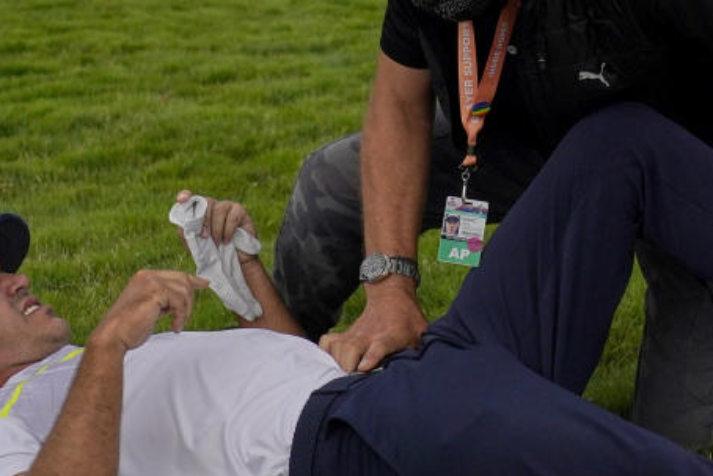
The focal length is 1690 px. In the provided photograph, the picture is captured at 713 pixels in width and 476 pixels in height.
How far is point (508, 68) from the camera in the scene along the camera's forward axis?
4.01m

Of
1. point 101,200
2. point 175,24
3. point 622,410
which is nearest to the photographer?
point 622,410

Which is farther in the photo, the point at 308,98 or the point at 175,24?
the point at 175,24

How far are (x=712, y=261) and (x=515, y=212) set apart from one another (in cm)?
43

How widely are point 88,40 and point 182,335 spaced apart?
7.25 metres

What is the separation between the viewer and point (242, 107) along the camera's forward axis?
29.0 feet

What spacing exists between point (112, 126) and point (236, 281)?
442 cm

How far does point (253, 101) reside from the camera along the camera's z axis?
9103 mm

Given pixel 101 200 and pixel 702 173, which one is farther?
pixel 101 200

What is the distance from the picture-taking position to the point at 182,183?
759cm

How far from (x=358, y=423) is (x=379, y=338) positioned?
767 millimetres

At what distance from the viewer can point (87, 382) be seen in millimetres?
3448

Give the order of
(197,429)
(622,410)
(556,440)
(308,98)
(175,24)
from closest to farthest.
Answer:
(556,440)
(197,429)
(622,410)
(308,98)
(175,24)

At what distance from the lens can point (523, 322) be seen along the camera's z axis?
3.54 metres

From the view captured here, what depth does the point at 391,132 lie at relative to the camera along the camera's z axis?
4502mm

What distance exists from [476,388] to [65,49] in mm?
7841

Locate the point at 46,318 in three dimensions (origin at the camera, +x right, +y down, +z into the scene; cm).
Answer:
(-76, 20, 422)

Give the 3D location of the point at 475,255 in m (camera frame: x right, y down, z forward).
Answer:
(0.29, 0.04, 4.12)

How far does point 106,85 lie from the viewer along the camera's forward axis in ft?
31.6

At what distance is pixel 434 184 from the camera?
4.84 meters

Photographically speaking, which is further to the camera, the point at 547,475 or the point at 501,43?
the point at 501,43

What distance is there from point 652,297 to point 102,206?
3638mm

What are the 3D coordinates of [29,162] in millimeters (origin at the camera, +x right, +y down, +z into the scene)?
(-1540, -356, 8162)
